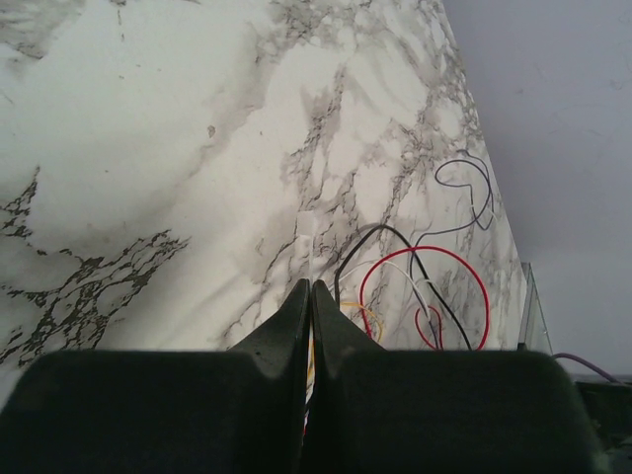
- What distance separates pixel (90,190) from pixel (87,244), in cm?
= 1.9
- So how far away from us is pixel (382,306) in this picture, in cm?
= 28.0
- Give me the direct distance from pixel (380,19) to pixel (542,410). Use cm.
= 39.9
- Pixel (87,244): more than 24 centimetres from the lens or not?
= No.
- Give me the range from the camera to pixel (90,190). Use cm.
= 13.5
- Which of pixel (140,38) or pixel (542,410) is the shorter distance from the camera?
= pixel (542,410)
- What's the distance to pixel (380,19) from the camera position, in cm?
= 36.1
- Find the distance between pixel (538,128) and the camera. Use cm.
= 62.9
